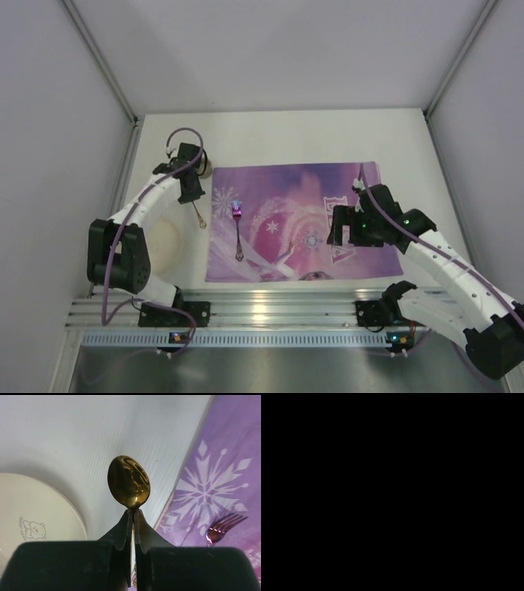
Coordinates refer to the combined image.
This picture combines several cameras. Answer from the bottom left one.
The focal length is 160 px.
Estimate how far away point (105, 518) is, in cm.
24.0
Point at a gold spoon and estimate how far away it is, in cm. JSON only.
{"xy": [129, 481], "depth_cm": 12.9}
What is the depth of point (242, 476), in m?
0.20
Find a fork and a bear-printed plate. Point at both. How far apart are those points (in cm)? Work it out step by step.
Fork: pixel (222, 527), depth ≈ 22.7 cm
Bear-printed plate: pixel (41, 513), depth ≈ 24.3 cm
Offset across the image ≈ 27.0 cm
Depth offset = 24.3 − 22.7 = 1.6 cm
Straight-line distance = √(offset across the image² + depth offset²) = √(27.0² + 1.6²) = 27.0 cm
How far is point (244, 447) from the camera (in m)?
0.19
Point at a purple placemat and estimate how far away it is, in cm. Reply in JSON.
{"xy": [228, 468], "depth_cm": 20.0}
